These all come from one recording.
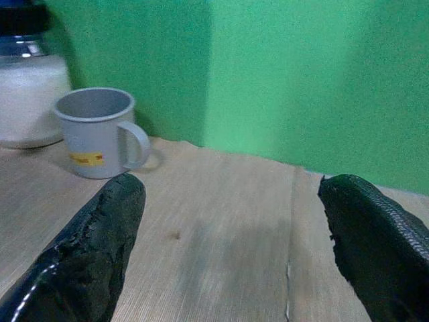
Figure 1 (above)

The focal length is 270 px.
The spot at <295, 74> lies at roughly 28.3 centimeters from the camera.
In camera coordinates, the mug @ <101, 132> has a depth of 26.3 centimeters.
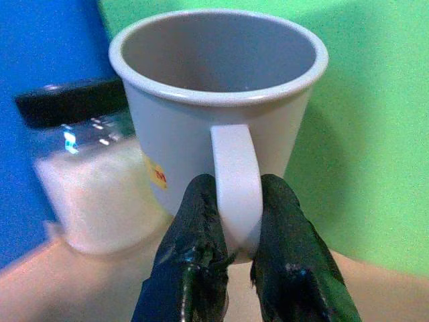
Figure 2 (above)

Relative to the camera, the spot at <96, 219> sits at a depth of 21.9 centimeters.
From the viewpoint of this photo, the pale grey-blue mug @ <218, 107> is 7.9 centimeters away.
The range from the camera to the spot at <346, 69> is 14.7 centimeters.
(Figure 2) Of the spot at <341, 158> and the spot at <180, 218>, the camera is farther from the spot at <341, 158>.
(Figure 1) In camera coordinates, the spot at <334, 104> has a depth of 28.8 centimeters.
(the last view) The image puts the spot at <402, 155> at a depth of 15.1 centimeters.
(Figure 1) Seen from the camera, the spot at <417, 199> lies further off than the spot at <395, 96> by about 4.7 centimeters.
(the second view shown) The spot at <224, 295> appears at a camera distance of 6.5 centimeters.
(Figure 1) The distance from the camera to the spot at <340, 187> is 8.6 centimeters.
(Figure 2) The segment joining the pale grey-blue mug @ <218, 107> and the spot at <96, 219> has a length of 18.2 centimeters.
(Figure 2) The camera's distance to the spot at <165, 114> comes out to 8.8 centimeters.
